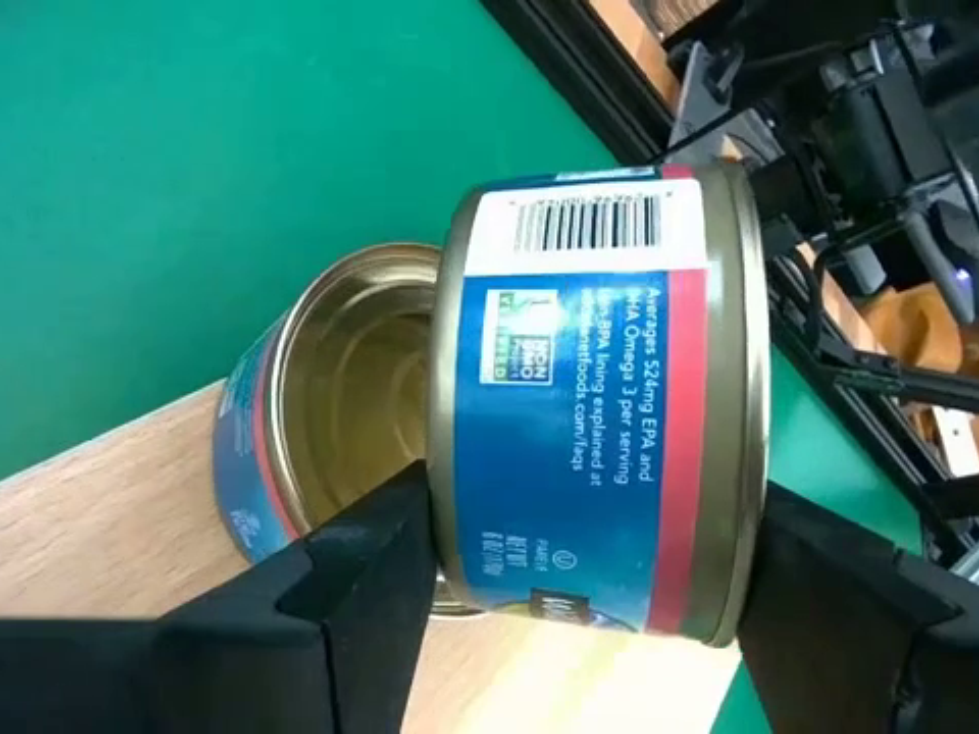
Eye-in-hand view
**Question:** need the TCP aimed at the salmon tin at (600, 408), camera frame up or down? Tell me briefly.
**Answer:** In the picture, up.

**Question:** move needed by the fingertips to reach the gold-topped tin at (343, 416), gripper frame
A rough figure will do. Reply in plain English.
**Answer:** About 4 cm to the left, 1 cm up and 2 cm forward.

